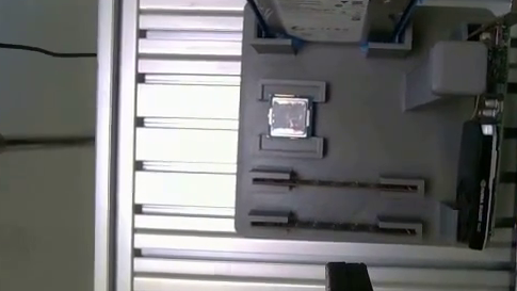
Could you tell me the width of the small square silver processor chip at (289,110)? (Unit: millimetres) 35 millimetres
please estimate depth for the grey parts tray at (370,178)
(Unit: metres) 0.36 metres
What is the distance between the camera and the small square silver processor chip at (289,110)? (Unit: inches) 14 inches
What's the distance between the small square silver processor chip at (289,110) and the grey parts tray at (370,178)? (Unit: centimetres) 9 centimetres
